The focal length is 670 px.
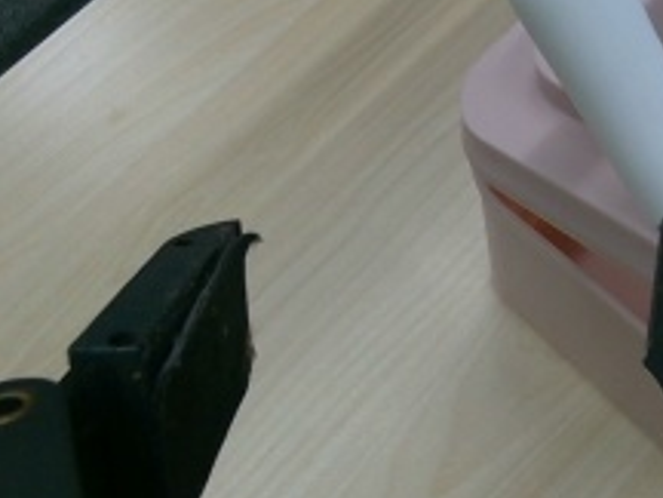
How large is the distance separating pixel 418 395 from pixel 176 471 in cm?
23.5

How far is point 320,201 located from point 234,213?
46 mm

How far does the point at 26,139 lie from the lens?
399 mm

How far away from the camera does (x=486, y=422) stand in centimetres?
29.1

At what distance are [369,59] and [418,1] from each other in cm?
4.7

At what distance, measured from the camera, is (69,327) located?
1.153 feet

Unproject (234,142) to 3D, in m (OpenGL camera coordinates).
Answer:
(-0.052, 0.058, -0.367)

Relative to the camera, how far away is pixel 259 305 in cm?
33.3

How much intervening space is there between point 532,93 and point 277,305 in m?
0.18

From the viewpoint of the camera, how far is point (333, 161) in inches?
13.79

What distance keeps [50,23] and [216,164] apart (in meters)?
1.07

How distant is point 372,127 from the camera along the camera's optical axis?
0.35 metres

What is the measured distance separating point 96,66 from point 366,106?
0.17 m

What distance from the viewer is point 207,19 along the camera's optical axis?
15.75 inches

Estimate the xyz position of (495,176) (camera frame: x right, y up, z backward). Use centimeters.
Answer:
(5.2, 2.3, -20.6)

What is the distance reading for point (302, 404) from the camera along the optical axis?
0.31 meters

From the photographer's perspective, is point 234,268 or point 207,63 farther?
point 207,63

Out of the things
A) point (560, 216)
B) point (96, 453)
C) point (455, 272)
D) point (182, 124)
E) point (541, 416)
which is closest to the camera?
point (96, 453)

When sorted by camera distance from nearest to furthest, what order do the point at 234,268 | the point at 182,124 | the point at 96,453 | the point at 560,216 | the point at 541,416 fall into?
the point at 96,453 → the point at 234,268 → the point at 560,216 → the point at 541,416 → the point at 182,124

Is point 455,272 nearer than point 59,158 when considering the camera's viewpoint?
Yes

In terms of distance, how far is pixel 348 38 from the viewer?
374 mm

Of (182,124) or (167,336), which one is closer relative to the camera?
(167,336)

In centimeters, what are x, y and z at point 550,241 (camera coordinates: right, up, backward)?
(7.1, 0.2, -20.9)
